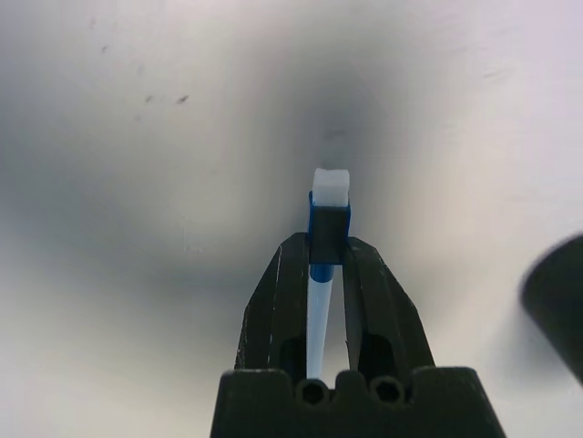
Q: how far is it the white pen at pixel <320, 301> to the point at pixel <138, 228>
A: 7.5 centimeters
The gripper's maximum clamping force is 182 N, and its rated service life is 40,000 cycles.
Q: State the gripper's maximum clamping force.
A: 182 N
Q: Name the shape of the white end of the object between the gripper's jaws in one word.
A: Rectangular
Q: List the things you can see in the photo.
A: A black gripper, a thin blue and white object between its jaws, a dark object at the right edge, and a pale, shiny surface with a few specks.
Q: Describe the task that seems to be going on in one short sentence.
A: The gripper seems to be picking up or holding a thin blue and white object.
